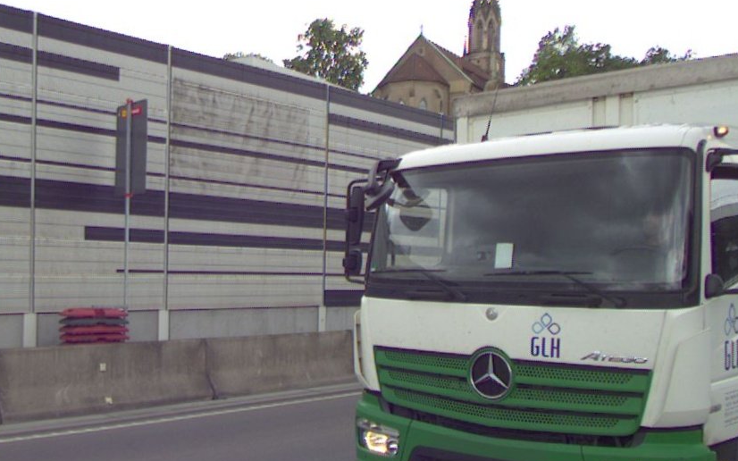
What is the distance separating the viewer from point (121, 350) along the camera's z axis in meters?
11.2

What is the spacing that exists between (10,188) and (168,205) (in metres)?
2.93

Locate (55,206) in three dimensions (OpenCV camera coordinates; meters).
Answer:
(-4.32, -0.34, 11.81)

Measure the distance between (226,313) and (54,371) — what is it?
4.66 metres

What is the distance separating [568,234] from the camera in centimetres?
723

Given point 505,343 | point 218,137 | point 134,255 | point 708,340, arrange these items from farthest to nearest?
point 218,137 → point 134,255 → point 505,343 → point 708,340

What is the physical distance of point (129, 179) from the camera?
12111mm

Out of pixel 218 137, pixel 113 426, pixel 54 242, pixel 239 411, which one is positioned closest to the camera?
pixel 113 426

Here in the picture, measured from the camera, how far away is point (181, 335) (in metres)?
13.8

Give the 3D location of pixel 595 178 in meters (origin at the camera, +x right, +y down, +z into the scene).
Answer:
(1.60, -0.36, 7.08)

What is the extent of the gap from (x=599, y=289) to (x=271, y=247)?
10.6 meters

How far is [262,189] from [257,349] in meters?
3.19

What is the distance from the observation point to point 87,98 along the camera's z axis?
40.3ft

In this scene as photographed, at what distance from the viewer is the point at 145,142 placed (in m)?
13.2

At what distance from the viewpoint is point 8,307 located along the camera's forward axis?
11.2 meters

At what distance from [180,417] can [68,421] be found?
1.33 metres

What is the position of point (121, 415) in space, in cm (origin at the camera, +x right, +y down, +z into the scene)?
(-296, 216, 1033)

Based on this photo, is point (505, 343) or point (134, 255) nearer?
point (505, 343)

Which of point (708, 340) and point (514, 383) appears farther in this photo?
point (514, 383)

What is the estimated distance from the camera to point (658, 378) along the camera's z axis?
207 inches

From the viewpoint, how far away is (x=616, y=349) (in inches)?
210

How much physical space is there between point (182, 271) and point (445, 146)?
26.8ft

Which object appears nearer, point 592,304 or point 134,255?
point 592,304
